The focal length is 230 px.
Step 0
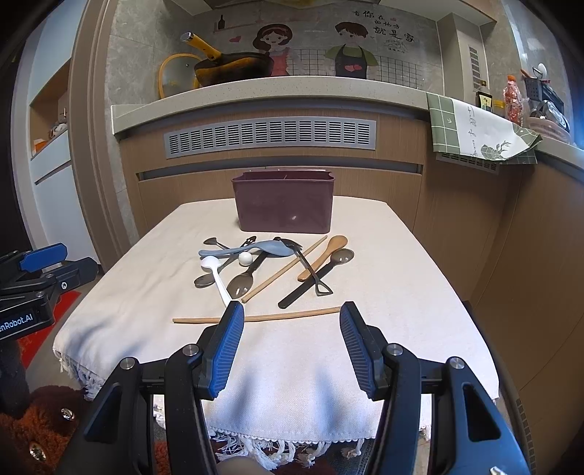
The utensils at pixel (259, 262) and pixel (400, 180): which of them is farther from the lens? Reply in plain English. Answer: Pixel (400, 180) is the more distant one.
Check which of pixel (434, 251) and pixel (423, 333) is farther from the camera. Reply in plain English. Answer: Pixel (434, 251) is further away.
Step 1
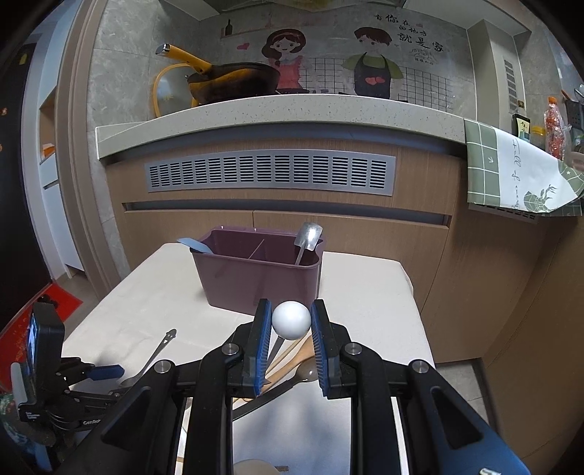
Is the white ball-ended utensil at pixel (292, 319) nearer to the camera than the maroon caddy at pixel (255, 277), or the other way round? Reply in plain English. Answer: The white ball-ended utensil is in front.
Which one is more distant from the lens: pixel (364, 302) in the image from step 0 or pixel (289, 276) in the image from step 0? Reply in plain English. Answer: The more distant is pixel (289, 276) in the image from step 0.
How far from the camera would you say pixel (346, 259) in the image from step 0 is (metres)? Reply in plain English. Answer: The depth is 0.345 m.
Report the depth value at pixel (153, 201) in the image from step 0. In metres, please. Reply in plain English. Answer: I'd estimate 0.639 m.
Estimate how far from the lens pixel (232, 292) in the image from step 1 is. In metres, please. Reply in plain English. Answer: Approximately 0.320 m.
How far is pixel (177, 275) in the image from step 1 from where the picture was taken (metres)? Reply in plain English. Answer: Maybe 0.426 m.
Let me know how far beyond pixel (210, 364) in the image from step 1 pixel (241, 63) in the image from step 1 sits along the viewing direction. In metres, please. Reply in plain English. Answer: Something like 0.394 m.
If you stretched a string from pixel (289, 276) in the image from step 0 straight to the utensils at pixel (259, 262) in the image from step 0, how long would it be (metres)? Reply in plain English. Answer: Around 0.059 m, point to point.
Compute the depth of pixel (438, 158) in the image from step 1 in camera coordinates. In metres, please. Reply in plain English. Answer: Roughly 0.354 m.
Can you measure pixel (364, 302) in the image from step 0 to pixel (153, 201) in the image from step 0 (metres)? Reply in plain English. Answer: Around 0.698 m, point to point.
